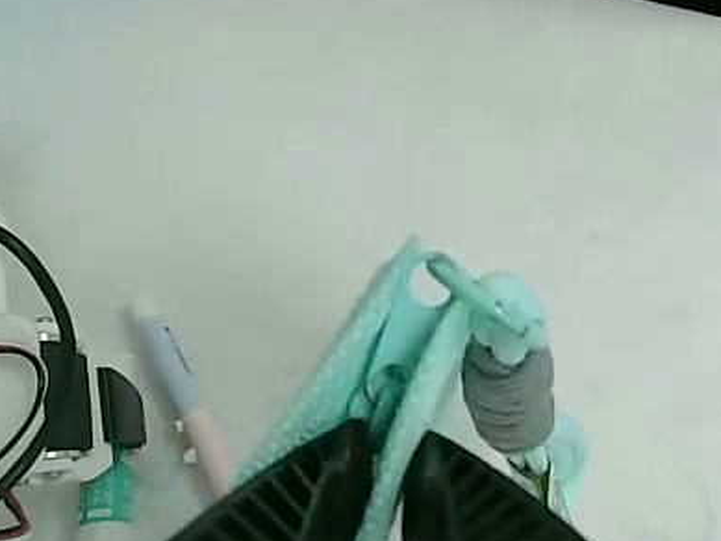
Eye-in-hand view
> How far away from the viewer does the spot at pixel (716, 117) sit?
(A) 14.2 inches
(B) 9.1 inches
(A) 14.2 inches
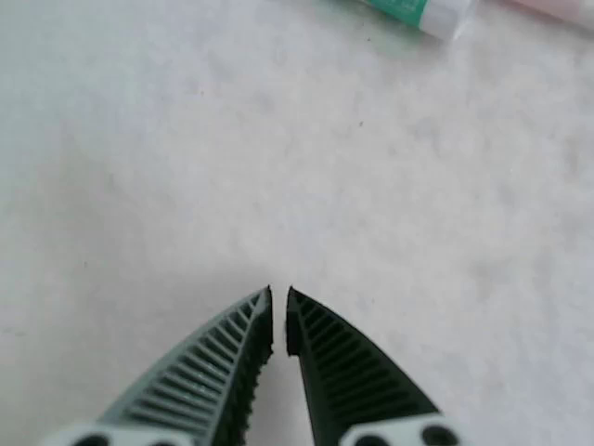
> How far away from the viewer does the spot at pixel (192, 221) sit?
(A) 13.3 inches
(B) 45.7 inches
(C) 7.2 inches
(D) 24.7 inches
(C) 7.2 inches
